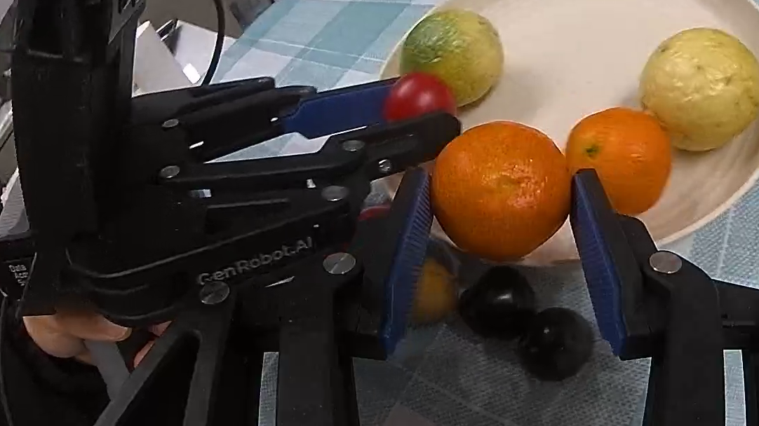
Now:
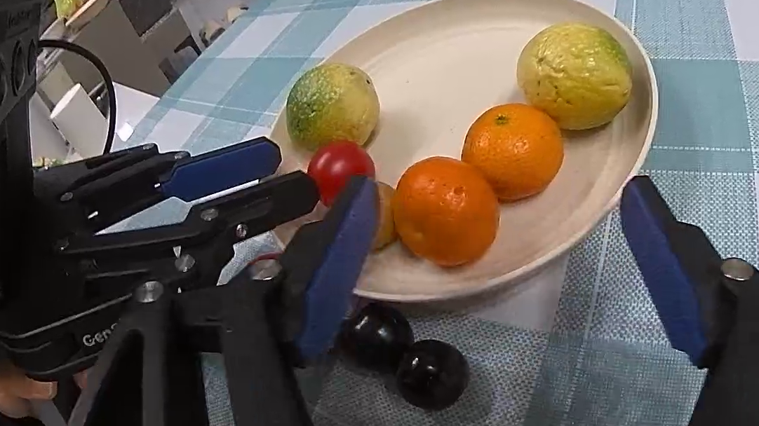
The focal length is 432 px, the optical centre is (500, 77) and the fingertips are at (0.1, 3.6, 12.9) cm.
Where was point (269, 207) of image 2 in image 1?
[413, 144]
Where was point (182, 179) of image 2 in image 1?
[310, 113]
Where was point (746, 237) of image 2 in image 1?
out of view
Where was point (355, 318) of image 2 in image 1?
[480, 282]
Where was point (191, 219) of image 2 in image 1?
[327, 150]
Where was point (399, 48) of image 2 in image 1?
[516, 0]
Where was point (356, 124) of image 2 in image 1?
[481, 76]
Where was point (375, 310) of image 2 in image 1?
[499, 277]
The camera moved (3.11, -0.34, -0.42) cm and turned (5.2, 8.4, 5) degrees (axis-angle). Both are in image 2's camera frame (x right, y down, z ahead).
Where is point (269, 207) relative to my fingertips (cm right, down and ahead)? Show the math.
Match in image 1: (413, 144)
Lens distortion: too large to triangulate
Depth ≈ 13.9 cm
Right of the camera ≈ -8.6 cm
Down from the camera ≈ 4.9 cm
Offset = (right, down, depth) − fingertips = (-8.6, 4.9, 13.9) − (0.1, 3.6, 12.9) = (-8.7, 1.3, 1.0) cm
Between the fingers? no
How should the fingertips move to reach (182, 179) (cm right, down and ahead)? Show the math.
Match in image 1: (310, 113)
Lens distortion: too large to triangulate
Depth ≈ 14.5 cm
Right of the camera ≈ -13.8 cm
Down from the camera ≈ 4.4 cm
Offset = (right, down, depth) − fingertips = (-13.8, 4.4, 14.5) − (0.1, 3.6, 12.9) = (-13.9, 0.8, 1.6) cm
Between the fingers? no
